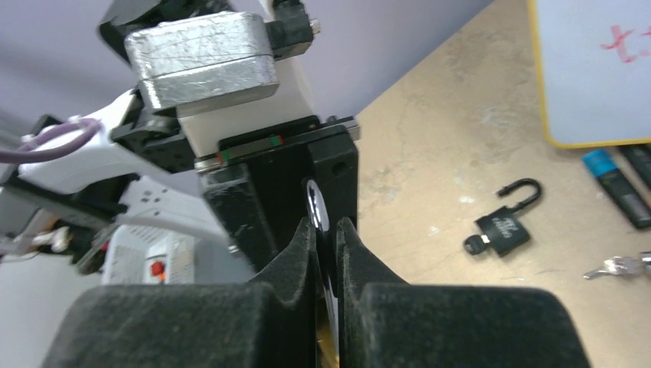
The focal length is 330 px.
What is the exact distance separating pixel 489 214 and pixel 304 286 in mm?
440

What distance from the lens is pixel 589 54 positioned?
378mm

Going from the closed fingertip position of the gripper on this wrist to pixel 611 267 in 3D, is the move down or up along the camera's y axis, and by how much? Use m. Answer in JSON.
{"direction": "down", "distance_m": 0.073}

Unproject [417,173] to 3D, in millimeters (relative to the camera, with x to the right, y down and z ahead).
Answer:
(149, -28, 584)

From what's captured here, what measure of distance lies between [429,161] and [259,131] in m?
0.471

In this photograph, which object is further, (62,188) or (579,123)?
(579,123)

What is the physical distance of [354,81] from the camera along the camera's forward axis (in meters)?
0.726

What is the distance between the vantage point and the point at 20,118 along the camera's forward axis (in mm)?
595

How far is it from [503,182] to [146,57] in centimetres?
49.4

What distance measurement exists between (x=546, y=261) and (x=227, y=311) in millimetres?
477

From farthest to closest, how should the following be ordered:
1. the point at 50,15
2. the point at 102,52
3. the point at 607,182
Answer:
the point at 102,52
the point at 50,15
the point at 607,182

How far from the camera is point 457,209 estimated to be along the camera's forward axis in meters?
0.511

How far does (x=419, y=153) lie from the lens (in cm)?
59.8

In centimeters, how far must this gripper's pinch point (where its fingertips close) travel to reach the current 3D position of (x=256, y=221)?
3.4

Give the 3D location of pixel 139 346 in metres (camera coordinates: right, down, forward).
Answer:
(-0.018, 0.015, 0.031)

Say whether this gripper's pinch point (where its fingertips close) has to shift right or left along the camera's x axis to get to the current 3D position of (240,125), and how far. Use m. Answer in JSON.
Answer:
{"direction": "left", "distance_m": 0.039}

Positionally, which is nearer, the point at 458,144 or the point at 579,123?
the point at 579,123

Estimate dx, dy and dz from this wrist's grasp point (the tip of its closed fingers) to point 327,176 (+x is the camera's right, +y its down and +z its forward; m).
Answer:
(0.000, -0.021, 0.003)

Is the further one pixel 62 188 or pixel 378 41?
pixel 378 41

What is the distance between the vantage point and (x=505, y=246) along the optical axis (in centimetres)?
42.5

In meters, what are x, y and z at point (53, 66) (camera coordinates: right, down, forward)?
(-0.466, -0.207, 0.552)

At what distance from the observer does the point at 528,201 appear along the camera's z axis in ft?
1.452

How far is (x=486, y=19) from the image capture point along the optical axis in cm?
63.5

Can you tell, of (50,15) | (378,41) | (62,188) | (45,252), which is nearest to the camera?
(62,188)

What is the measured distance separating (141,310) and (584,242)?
489mm

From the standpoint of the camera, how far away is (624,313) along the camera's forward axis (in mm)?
350

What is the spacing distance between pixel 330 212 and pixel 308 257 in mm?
68
